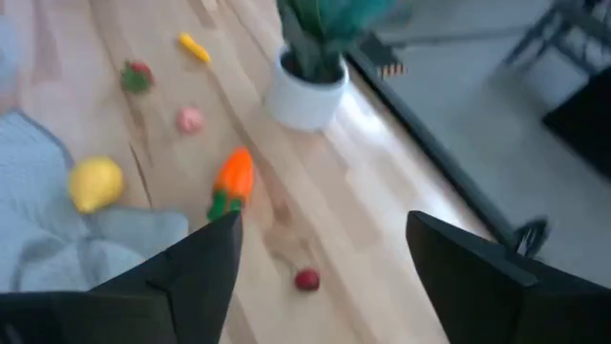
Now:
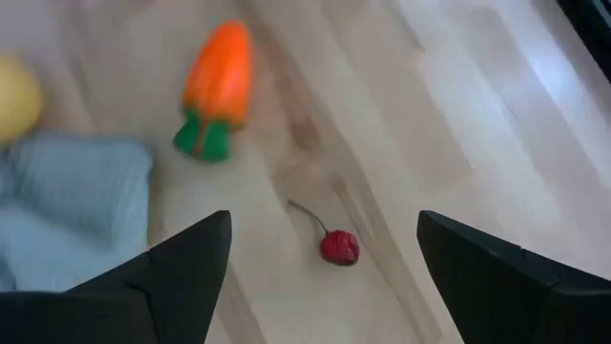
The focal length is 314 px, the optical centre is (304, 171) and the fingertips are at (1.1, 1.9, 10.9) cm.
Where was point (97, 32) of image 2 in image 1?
[156, 152]
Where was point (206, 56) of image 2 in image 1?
[228, 165]
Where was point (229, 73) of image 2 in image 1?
[242, 173]
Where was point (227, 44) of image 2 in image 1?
[240, 159]
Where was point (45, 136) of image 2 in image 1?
[116, 209]
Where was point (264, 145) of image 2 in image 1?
[258, 220]
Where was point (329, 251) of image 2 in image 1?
[301, 282]
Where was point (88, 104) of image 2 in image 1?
[148, 192]
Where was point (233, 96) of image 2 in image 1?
[244, 186]
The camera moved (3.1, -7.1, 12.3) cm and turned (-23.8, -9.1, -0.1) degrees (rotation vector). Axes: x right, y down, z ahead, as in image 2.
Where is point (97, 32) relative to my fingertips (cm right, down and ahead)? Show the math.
In image 1: (156, 152)
Lens distortion: small
Corrected for the turn = (156, 152) rotated by (23.8, 9.1, 0.1) degrees = (201, 15)
Parallax in x = 201 - 97 = 104 px
Pixels from centre = 201 - 304 = -103 px
Depth = (focal length × move right - pixels from centre × move ahead) / parallax = (314 × 3.1 - (-103) × 12.3) / 104 = (973.4 - (-1266.9)) / 104 = 2240.3 / 104 = 21.5 cm
Right of the camera ≈ -14.4 cm
Down from the camera ≈ -9.6 cm
From the fingertips = (right, down, depth) - fingertips = (-14.4, -9.6, 21.5) - (1.1, 1.9, 10.9) = (-15.5, -11.5, 10.6) cm
Between the fingers? no
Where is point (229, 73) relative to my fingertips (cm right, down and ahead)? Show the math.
In image 1: (242, 173)
Lens distortion: small
Corrected for the turn = (242, 173) rotated by (23.8, 9.1, 0.1) degrees = (290, 36)
Parallax in x = 290 - 229 = 61 px
Pixels from centre = 290 - 304 = -14 px
Depth = (focal length × move right - pixels from centre × move ahead) / parallax = (314 × 3.1 - (-14) × 12.3) / 61 = (973.4 - (-172.2)) / 61 = 1145.6 / 61 = 18.8 cm
Right of the camera = (x - centre x) × depth / focal length = (229 - 304) × 18.8 / 314 = -4.5 cm
Down from the camera = (y - centre y) × depth / focal length = (73 - 171) × 18.8 / 314 = -5.9 cm
From the fingertips = (right, down, depth) - fingertips = (-4.5, -5.9, 18.8) - (1.1, 1.9, 10.9) = (-5.6, -7.8, 7.9) cm
Between the fingers? no
